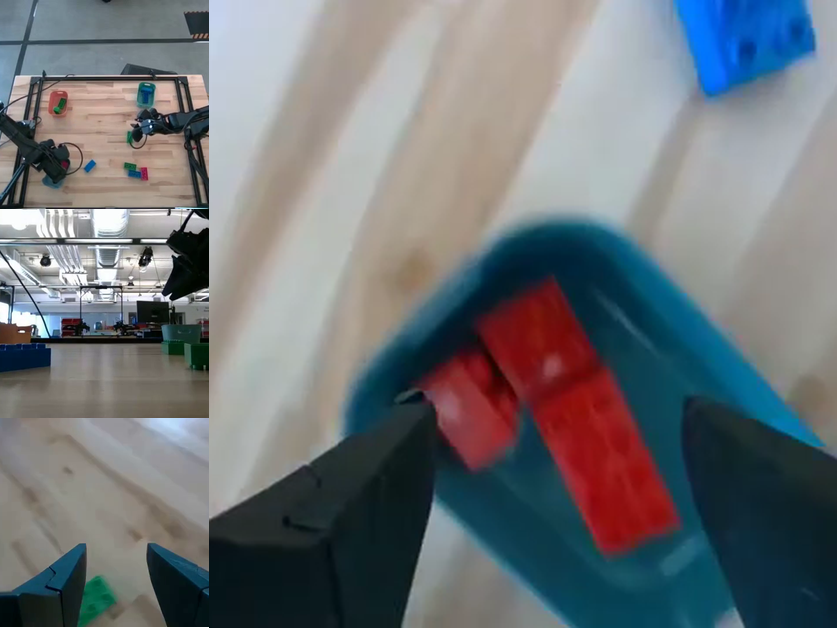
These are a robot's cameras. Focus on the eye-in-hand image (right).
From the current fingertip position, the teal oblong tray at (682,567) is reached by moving 5.3 cm right, 10.1 cm down and 6.7 cm forward.
